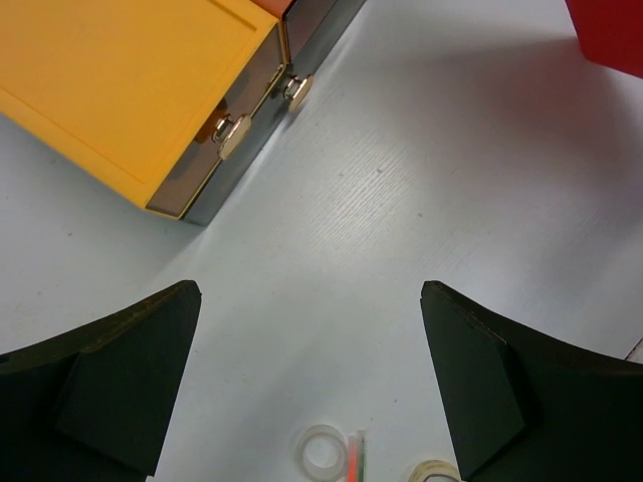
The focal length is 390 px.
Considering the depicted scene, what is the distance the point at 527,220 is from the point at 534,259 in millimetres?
43

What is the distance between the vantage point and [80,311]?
0.40 m

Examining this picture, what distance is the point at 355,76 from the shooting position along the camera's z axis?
1.390ft

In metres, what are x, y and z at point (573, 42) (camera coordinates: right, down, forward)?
(0.284, -0.220, 0.427)

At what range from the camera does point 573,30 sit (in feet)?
1.40

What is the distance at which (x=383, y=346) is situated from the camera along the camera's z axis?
0.40 meters

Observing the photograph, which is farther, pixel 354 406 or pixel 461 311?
pixel 354 406

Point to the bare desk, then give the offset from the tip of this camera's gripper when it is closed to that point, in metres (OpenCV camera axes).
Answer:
(402,201), offset (0.093, -0.057, 0.266)

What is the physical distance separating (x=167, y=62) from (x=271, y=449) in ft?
1.20

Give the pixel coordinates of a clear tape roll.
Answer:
(322, 450)

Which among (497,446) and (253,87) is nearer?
(497,446)

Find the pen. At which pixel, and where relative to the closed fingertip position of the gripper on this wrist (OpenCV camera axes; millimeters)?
[355, 457], offset (41, 210, 243)

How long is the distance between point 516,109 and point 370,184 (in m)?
0.18

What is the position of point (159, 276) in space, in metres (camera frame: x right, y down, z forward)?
(-0.170, 0.040, 0.406)

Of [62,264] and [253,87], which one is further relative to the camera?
[62,264]

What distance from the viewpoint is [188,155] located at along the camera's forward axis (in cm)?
26.9

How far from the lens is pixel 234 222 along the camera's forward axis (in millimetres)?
412

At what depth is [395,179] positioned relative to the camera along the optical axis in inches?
16.42

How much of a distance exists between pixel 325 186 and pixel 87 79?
23.0 cm

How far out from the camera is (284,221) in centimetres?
41.3
